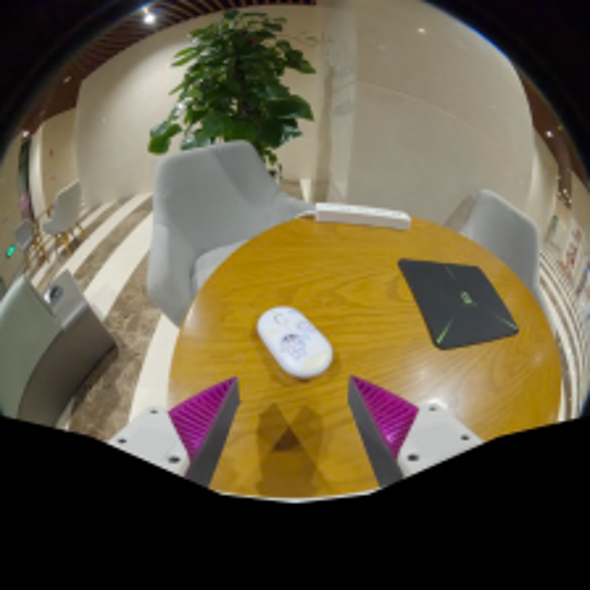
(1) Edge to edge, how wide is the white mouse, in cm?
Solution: 5.6
